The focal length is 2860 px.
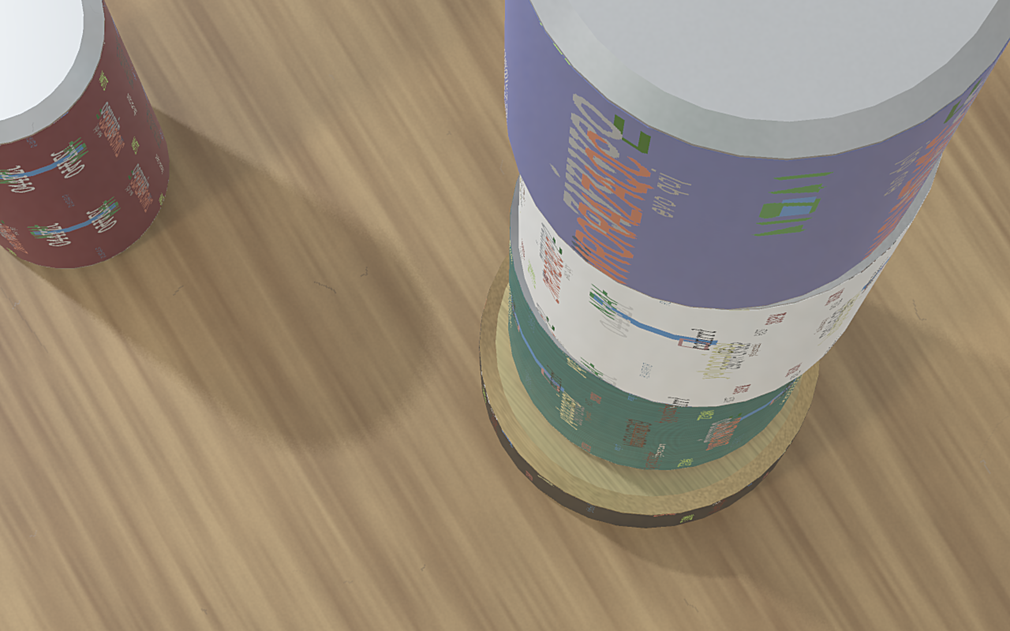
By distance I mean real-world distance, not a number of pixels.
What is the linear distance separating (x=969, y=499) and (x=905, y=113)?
36.9cm

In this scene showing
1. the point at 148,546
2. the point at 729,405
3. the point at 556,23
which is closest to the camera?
the point at 556,23

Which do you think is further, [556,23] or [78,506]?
[78,506]

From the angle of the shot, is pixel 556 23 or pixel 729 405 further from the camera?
pixel 729 405

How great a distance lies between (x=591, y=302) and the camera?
1.736ft

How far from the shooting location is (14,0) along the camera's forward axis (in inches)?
24.55

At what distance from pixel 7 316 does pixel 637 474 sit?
17.2cm

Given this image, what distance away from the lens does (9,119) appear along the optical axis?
619mm

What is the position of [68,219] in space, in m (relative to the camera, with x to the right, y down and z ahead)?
(-0.106, -0.023, 0.695)

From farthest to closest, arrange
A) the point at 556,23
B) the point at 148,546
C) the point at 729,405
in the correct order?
the point at 148,546
the point at 729,405
the point at 556,23

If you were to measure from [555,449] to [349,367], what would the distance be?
2.71 inches

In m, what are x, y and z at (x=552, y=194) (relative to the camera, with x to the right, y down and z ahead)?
(0.008, -0.020, 0.463)

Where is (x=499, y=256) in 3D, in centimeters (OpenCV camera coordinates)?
(-0.1, -1.5, 75.0)

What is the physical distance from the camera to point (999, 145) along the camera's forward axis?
75.6cm

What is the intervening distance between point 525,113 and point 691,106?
0.067 metres

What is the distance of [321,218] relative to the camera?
75.2 centimetres

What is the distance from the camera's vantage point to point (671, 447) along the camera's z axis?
2.175 feet

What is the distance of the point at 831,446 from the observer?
2.428 feet

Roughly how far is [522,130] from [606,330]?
0.093m

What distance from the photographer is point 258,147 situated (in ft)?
2.478

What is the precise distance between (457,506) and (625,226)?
0.302m

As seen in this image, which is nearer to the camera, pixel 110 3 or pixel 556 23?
pixel 556 23

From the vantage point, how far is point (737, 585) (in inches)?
28.85
